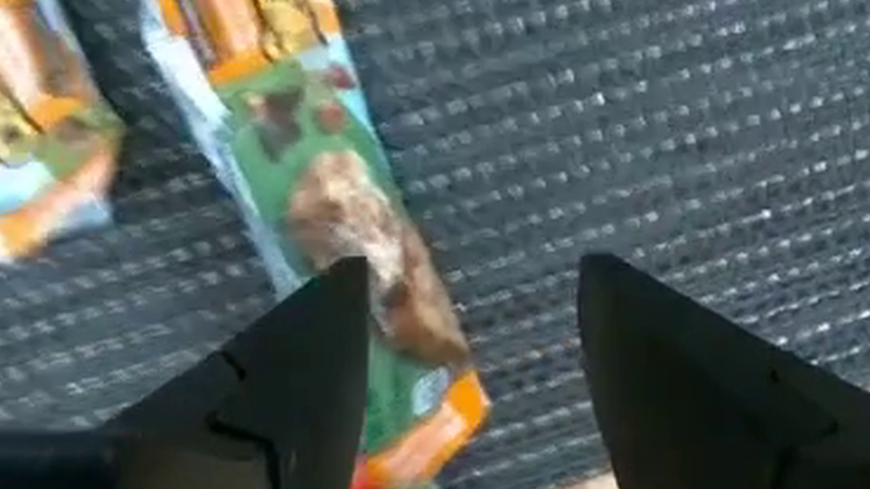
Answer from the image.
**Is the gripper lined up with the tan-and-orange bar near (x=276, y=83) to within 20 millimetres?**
No.

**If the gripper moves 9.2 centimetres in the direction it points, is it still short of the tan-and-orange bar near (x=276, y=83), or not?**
No.

